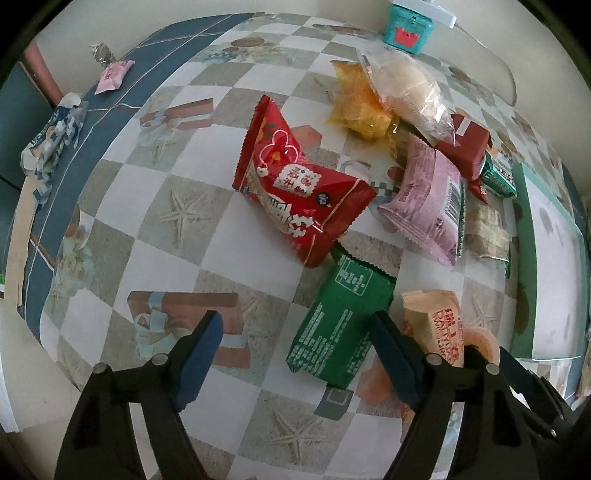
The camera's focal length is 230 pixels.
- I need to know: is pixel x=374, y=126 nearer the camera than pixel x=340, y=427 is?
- no
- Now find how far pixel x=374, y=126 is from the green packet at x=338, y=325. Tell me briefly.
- Somewhere around 5.8 inches.
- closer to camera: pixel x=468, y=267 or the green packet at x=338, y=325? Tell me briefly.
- Going with the green packet at x=338, y=325.
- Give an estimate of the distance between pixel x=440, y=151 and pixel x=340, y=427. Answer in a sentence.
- My estimate is 9.2 inches.
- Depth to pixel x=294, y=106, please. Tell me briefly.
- 7.2 inches or so.
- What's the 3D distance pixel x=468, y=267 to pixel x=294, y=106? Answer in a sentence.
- They're about 8.4 inches apart.
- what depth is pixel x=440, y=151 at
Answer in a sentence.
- The camera is 6.2 inches from pixel x=440, y=151.
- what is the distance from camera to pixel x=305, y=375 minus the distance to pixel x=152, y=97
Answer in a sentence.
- My estimate is -2.4 inches.
